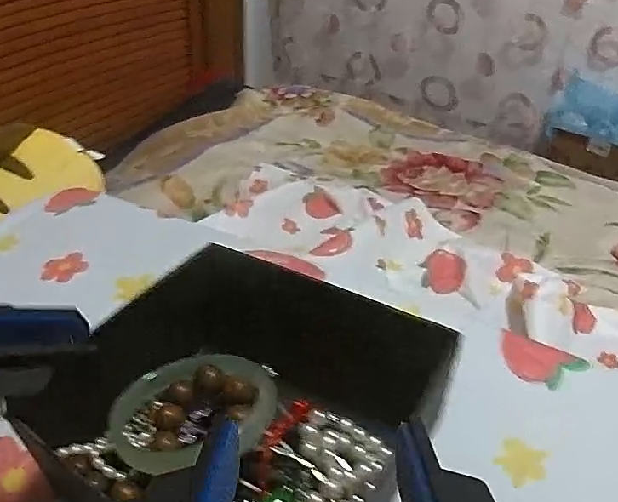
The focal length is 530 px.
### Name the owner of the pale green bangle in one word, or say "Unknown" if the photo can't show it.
Unknown

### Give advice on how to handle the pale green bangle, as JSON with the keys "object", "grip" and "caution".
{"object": "pale green bangle", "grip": "pinch the rim gently", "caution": "lift slowly so it doesn't snag the beads or get knocked"}

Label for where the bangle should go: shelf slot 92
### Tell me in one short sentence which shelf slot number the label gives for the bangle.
The label gives shelf slot 92 for the bangle.

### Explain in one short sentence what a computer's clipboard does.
A clipboard temporarily stores copied or cut data so it can be pasted elsewhere.

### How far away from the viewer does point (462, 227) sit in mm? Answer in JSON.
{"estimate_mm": 941}

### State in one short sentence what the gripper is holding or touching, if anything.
The gripper does not appear to be holding anything, though it's unclear whether its open jaws are touching anything.

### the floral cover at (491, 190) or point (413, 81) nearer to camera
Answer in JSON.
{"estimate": "floral cover at (491, 190)"}

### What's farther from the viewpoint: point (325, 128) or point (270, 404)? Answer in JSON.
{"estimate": "point (325, 128)"}

